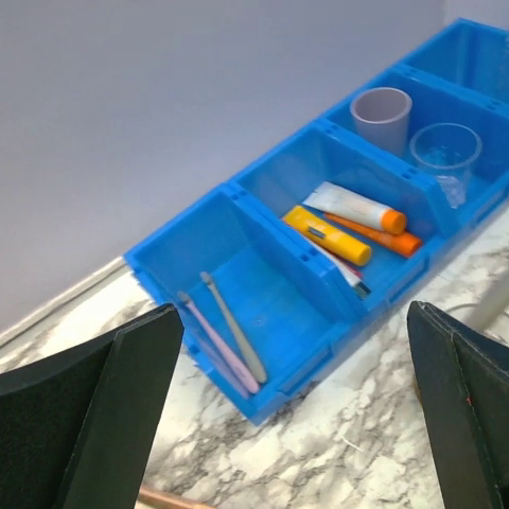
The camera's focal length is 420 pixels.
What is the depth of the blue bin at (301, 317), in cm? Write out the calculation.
Real size ~ 25.2 cm
Edges: (321, 116), (435, 268)
Apparent size = sqrt((435 - 321)**2 + (268 - 116)**2) = 190 px
Distance from the camera = focal length * real size / apparent size = 420 * 25.2 / 190 = 55.7 cm
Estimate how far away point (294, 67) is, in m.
0.643
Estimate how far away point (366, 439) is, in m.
0.424
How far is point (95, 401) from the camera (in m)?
0.090
